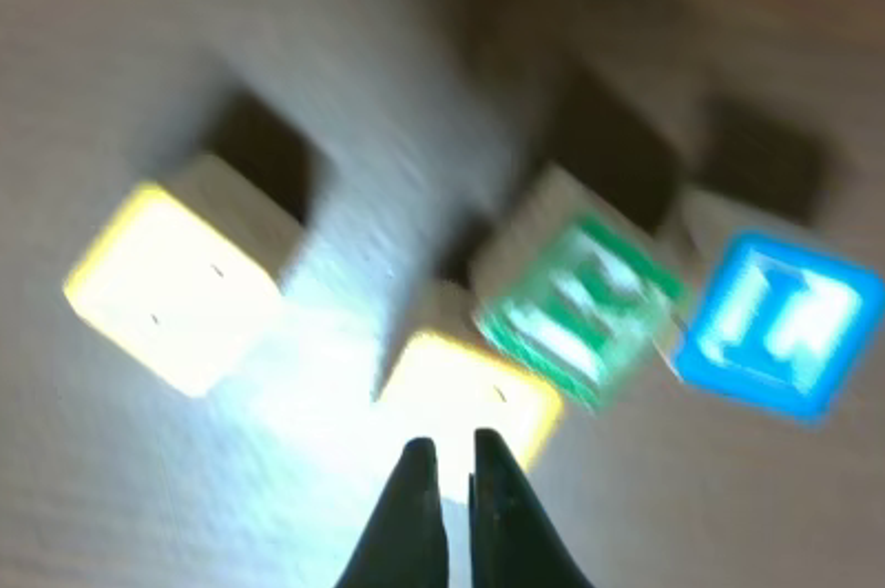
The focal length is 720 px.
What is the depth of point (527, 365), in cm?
13.5
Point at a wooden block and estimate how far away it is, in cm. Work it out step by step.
Position in the image: (569, 275)
Opposite edges: (522, 360), (631, 224)
Apparent size = √((631 − 522)² + (360 − 224)²) = 174 px
Real size ≈ 3.2 cm
Distance = focal length × real size / apparent size = 720 × 3.2 / 174 = 13.2 cm
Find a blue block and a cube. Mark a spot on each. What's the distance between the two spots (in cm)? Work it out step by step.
Blue block: pixel (790, 310), depth ≈ 12.8 cm
Cube: pixel (171, 281), depth ≈ 13.0 cm
Offset in the image plane ≈ 11.2 cm
Depth offset = 13.0 − 12.8 = 0.2 cm
Total distance = √(offset in the image plane² + depth offset²) = √(11.2² + 0.2²) = 11.2 cm
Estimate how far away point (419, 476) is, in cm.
8.0
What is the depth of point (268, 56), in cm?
14.6
